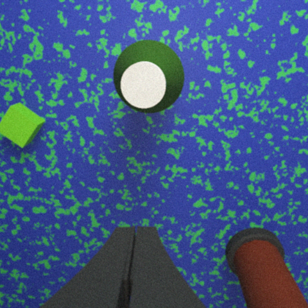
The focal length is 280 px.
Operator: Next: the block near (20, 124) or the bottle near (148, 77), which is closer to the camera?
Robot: the bottle
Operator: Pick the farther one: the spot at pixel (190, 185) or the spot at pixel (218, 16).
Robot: the spot at pixel (190, 185)
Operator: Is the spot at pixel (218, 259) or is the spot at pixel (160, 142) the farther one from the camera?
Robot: the spot at pixel (218, 259)
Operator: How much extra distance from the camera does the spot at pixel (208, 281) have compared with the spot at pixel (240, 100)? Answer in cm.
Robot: 10.7 centimeters
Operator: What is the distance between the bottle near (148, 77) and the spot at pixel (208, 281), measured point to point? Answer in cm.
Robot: 41.3 centimeters
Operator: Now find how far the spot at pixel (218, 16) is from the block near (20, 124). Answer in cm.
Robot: 28.8 centimeters
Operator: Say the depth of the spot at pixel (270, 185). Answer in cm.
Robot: 41.7 centimeters
